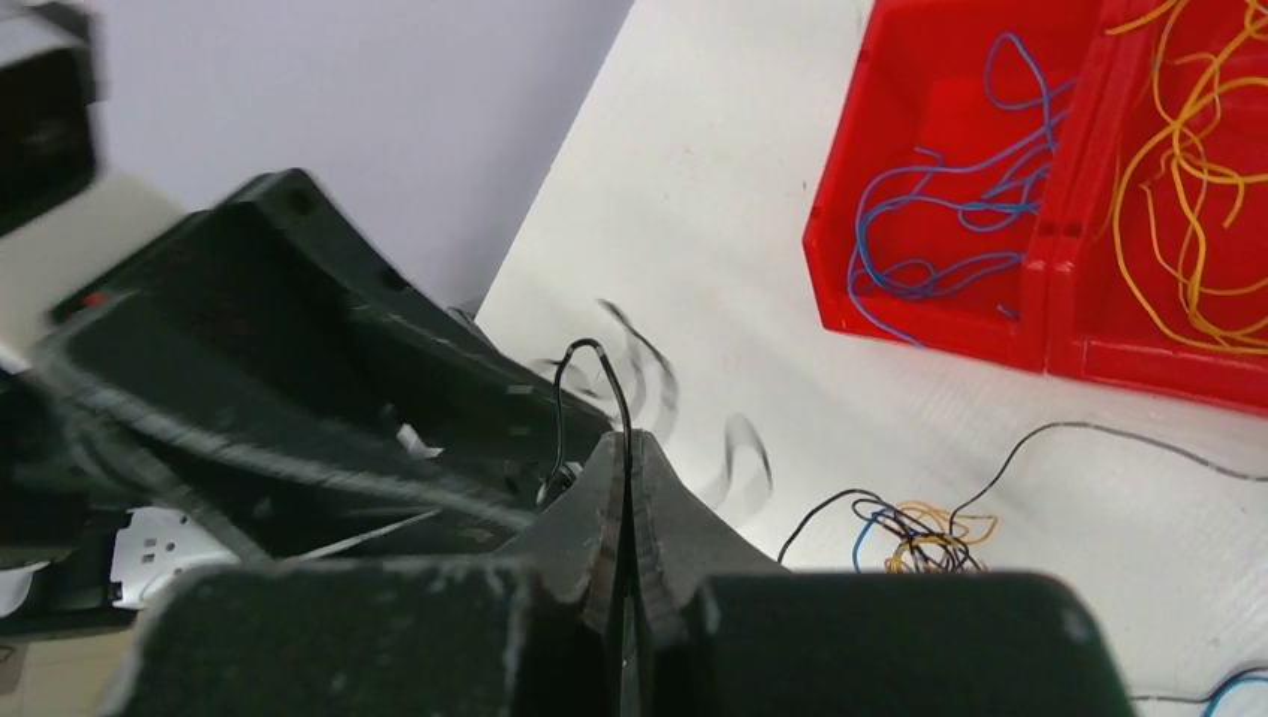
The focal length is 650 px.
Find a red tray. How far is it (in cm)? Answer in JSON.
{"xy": [1111, 347], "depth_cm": 27.7}
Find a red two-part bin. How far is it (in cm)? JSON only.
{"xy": [917, 105], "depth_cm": 38.3}
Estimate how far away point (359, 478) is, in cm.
15.2
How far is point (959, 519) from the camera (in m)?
0.35
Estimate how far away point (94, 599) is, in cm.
40.9
